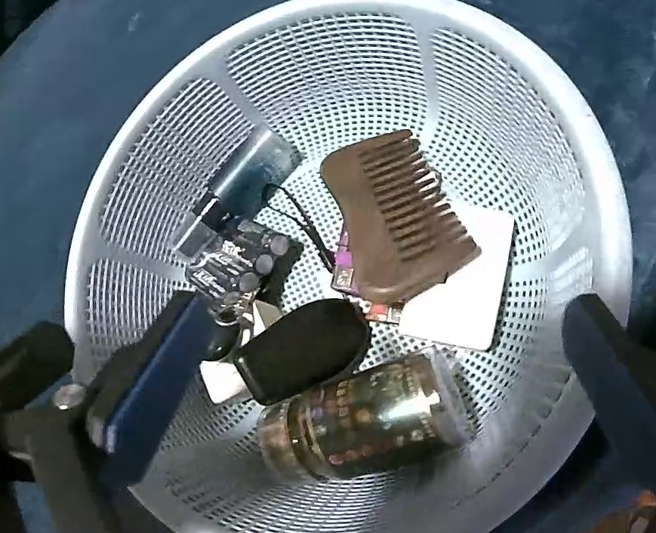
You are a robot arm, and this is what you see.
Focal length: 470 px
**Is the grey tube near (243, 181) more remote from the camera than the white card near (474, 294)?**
yes

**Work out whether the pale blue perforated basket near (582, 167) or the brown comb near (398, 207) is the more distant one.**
brown comb

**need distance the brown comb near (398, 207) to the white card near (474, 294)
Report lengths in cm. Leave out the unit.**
5.2

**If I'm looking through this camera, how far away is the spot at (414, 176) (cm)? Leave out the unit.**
21.7

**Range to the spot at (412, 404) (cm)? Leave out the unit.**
16.8

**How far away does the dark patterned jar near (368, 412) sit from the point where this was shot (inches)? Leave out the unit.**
6.8

